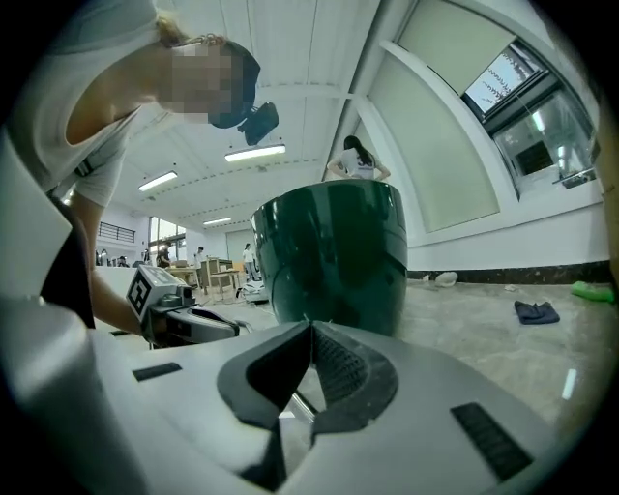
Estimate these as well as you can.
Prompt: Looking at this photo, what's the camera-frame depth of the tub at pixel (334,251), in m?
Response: 0.328m

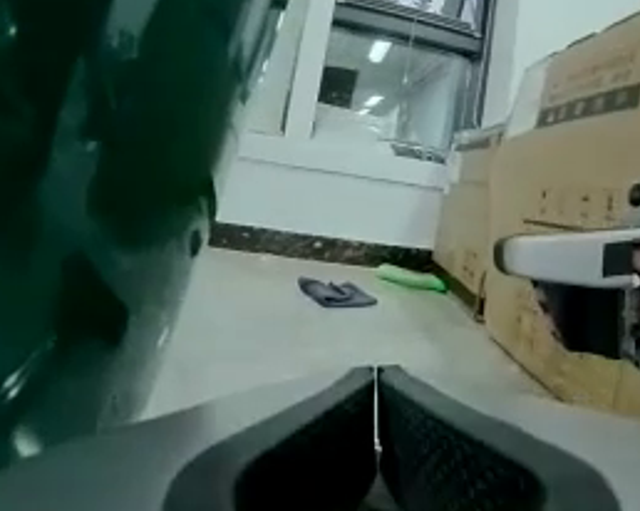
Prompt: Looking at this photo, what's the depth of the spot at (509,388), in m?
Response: 0.617m

